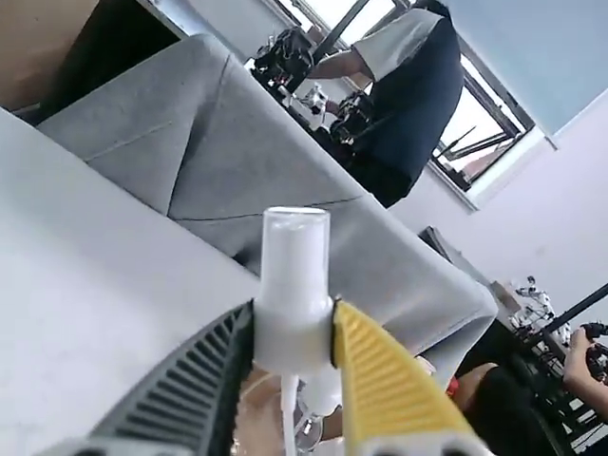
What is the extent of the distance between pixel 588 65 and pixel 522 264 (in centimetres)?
110.2

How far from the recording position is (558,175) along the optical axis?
234.6cm

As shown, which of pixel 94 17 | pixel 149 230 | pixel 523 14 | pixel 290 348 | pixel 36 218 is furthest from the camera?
pixel 523 14

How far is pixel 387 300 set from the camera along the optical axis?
1.598ft

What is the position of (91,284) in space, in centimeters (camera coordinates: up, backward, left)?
(-4.5, -35.2, 17.4)

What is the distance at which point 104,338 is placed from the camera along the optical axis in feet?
1.06

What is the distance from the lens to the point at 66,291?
12.97 inches

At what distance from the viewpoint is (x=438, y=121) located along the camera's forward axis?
1253 millimetres

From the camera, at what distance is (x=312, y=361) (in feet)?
0.40

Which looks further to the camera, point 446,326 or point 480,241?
point 480,241

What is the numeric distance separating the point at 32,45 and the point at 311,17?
1.51 m

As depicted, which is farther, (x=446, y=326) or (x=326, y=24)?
(x=326, y=24)

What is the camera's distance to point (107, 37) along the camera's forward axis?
1.09m

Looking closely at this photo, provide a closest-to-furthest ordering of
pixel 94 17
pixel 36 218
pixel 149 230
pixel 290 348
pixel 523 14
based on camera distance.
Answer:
1. pixel 290 348
2. pixel 36 218
3. pixel 149 230
4. pixel 94 17
5. pixel 523 14

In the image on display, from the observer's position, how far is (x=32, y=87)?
1.06 meters

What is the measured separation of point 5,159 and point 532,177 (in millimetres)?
2509

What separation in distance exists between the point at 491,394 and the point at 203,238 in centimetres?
143.6

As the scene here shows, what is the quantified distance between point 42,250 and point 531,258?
2.65 meters

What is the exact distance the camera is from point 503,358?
1881 millimetres

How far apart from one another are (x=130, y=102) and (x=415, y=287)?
1.122 feet

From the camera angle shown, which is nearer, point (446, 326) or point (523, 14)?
point (446, 326)

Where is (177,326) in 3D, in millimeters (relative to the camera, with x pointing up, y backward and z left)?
(-87, -385, 114)

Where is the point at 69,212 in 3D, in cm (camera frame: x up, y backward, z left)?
(1.6, -39.8, 21.7)
